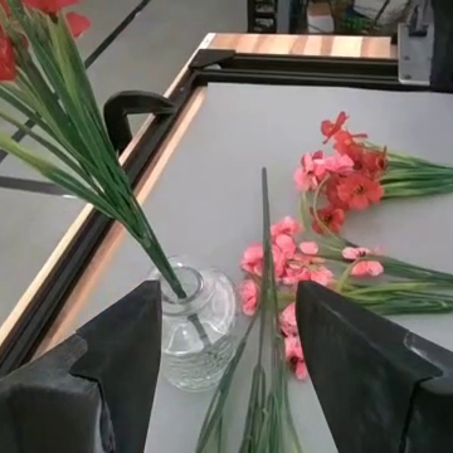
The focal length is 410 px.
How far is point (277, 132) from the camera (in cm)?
50.7
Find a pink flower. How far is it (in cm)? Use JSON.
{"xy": [247, 288], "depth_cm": 35.3}
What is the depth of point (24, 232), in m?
1.669
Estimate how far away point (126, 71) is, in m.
2.562
